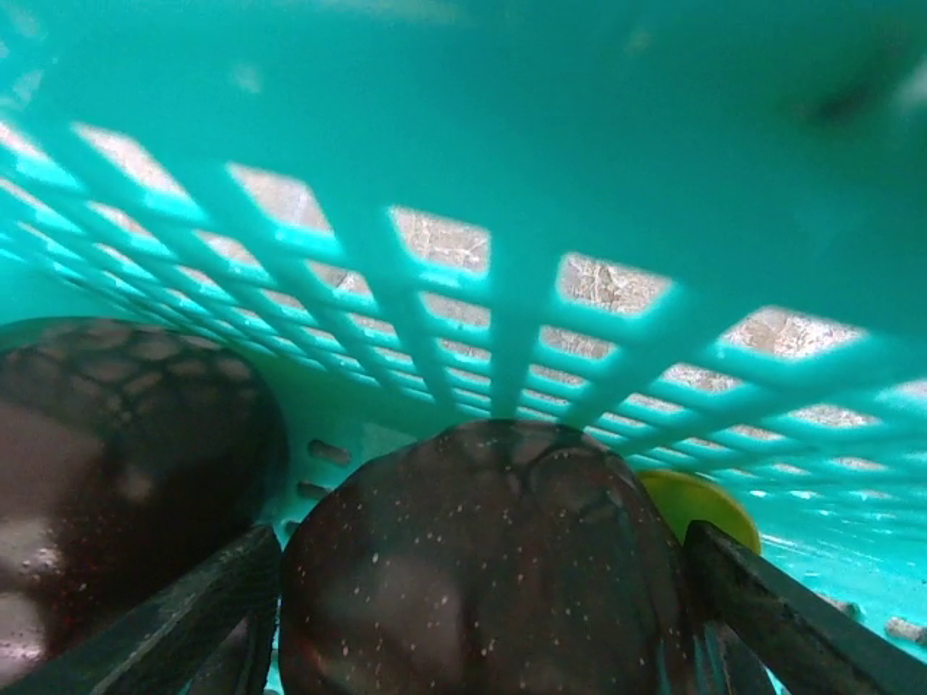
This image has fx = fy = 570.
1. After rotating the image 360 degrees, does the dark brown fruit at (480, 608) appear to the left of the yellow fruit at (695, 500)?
yes
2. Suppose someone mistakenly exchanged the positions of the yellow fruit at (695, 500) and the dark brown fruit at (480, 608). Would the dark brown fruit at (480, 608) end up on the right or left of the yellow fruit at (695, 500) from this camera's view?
right
